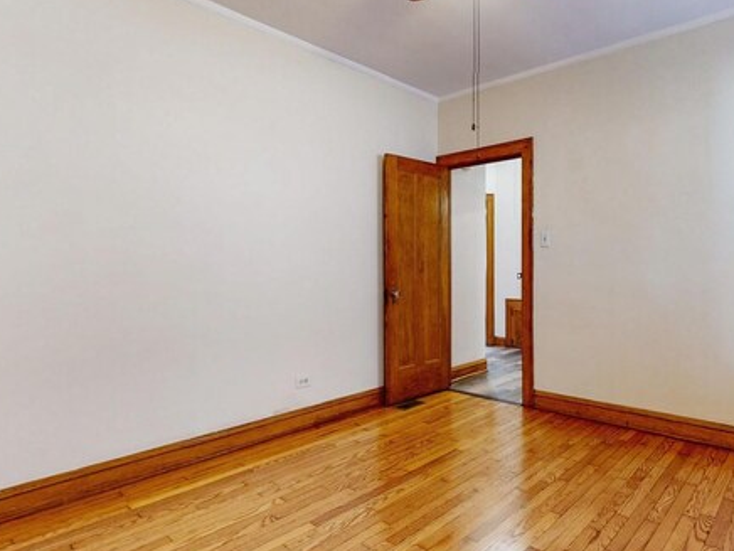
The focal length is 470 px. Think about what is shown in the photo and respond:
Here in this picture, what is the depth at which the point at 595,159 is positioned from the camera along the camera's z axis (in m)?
3.58

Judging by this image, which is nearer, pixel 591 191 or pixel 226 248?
pixel 226 248

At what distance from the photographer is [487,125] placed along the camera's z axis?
422cm

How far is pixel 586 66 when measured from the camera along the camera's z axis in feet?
11.8

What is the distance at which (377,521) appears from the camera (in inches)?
87.4

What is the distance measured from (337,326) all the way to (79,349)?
5.82 ft

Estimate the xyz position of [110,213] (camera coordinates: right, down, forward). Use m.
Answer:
(-1.38, -0.34, 2.57)

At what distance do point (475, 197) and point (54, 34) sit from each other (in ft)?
12.8

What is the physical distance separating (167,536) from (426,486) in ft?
4.16

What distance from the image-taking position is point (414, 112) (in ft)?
14.3

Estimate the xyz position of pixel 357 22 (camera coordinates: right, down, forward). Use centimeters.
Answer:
(-6, -171, 313)

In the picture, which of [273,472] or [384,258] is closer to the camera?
[273,472]

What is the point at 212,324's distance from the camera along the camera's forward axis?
9.84ft

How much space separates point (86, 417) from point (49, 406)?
18 centimetres

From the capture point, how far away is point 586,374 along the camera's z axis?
3.66 meters

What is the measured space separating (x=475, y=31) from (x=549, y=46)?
640mm

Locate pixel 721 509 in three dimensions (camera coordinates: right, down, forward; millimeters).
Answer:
(1712, 1125, 2278)

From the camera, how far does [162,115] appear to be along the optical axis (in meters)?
2.75

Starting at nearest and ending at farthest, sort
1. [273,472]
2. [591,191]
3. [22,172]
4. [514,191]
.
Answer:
[22,172] → [273,472] → [591,191] → [514,191]

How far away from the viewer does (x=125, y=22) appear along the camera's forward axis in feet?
8.50

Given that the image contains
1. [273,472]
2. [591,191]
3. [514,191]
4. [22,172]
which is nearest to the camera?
[22,172]

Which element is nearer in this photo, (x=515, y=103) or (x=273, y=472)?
(x=273, y=472)

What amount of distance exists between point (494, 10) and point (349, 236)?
6.18ft
